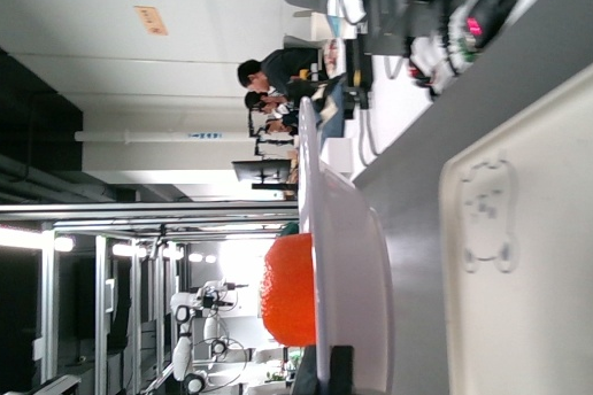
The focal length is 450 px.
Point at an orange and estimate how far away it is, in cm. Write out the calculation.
Position in the image: (289, 293)
Edge pixels: (287, 235), (287, 345)
Span in the image = 345 - 235 = 110 px
Actual span ≈ 5.9 cm
Depth = focal length * actual span / span in the image = 450 * 5.9 / 110 = 24.1 cm
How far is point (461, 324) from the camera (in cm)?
44.0
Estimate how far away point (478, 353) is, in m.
0.404
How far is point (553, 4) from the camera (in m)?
0.299
